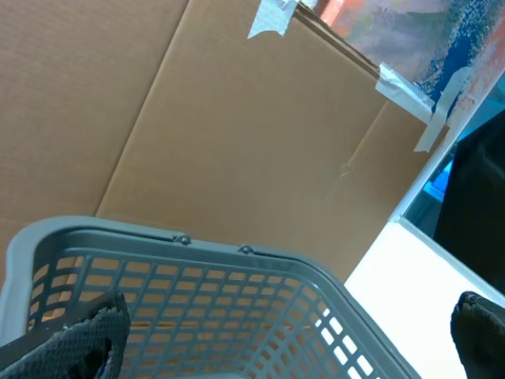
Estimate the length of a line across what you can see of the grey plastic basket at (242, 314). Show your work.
Actual size ≈ 43.9 cm
Edge pixels: (6, 279), (394, 346)
Size in pixels = √((394 - 6)² + (346 - 279)²) = 394 px
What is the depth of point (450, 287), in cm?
70.1
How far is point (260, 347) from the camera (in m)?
0.584
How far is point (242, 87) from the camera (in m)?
0.470
